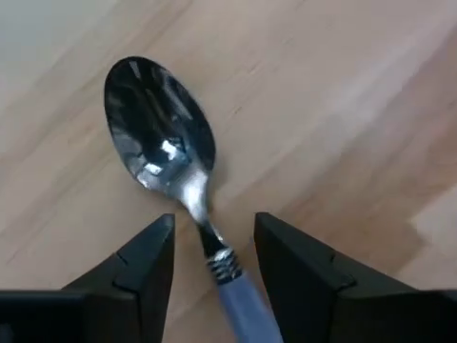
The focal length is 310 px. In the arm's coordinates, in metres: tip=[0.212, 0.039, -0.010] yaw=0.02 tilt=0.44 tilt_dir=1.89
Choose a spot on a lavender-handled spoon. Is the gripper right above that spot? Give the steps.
Lavender-handled spoon: at (168, 163)
Going straight down, the gripper lands at: (219, 228)
Error right in the picture: about -0.018 m
Error up in the picture: about 0.022 m
Picture right, in the arm's axes = (cos(yaw), sin(yaw)) = (cos(0.02), sin(0.02)) = (1.000, 0.020)
Picture up, in the arm's axes = (-sin(yaw), cos(yaw)) = (-0.020, 1.000)
Move = error right * picture right + error up * picture up = -0.018 * (1.000, 0.020) + 0.022 * (-0.020, 1.000) = (-0.018, 0.022) m
Target = tip + move = (0.212, 0.039) + (-0.018, 0.022) = (0.194, 0.061) m
Distance to move = sqrt((-0.018)^2 + 0.022^2) = 0.028 m
Lined up (within 0.02 m)? 0.028 >= 0.02, so no
